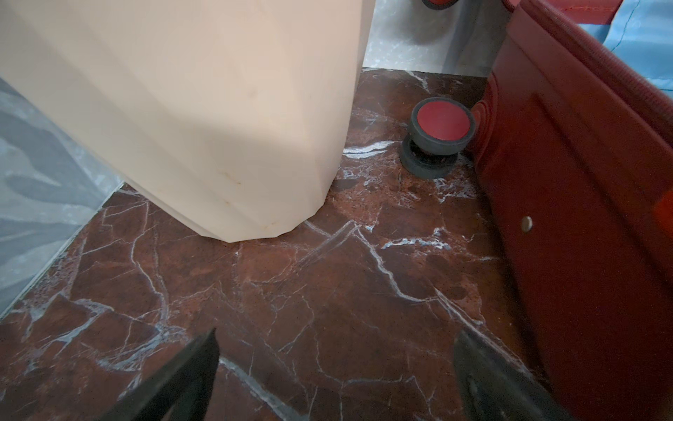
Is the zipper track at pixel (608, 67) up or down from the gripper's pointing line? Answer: up
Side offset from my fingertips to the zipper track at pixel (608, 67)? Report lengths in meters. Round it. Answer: right 0.12 meters
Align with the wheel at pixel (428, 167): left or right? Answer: right
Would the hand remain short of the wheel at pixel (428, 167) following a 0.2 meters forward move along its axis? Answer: no
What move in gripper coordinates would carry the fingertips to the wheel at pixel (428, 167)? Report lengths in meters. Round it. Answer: right 0.09 meters / up 0.02 meters / forward 0.15 meters
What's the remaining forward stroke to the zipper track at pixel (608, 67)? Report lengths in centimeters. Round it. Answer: 5 centimeters
